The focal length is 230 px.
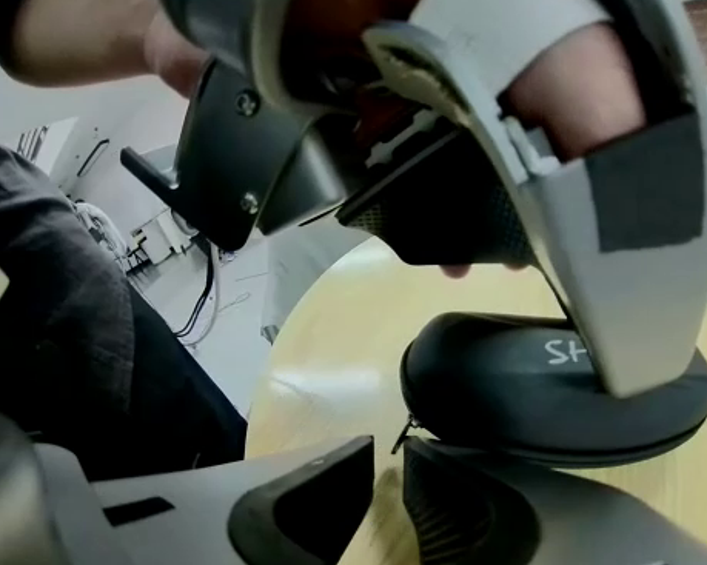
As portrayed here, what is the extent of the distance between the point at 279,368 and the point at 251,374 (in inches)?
52.57

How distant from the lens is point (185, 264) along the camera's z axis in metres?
3.240

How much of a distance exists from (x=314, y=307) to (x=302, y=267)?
0.327 metres

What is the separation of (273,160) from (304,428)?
163 mm

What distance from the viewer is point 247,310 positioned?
1845 millimetres

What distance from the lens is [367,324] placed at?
0.200m

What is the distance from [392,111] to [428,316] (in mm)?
147

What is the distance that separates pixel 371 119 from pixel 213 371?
1.678 m

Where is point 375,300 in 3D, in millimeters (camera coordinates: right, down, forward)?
(20, 17, 222)

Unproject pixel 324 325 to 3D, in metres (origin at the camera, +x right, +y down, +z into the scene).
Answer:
(-0.028, 0.039, 0.215)

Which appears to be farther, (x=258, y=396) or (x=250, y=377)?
(x=250, y=377)

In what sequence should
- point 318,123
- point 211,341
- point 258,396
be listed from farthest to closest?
point 211,341 > point 258,396 > point 318,123

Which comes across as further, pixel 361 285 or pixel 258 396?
pixel 361 285

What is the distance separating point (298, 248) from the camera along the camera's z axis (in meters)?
0.557

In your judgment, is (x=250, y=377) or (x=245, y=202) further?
(x=250, y=377)

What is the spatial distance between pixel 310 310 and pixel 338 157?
158 millimetres

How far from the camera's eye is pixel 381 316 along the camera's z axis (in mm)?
202

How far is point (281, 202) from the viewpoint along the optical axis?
117mm

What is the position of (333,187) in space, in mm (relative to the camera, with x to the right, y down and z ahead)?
(-10, -46, 113)

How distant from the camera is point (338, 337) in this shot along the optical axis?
0.647 feet

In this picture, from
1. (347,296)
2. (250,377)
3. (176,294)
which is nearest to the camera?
(347,296)

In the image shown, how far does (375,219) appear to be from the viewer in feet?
0.404

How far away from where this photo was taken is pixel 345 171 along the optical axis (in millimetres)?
114
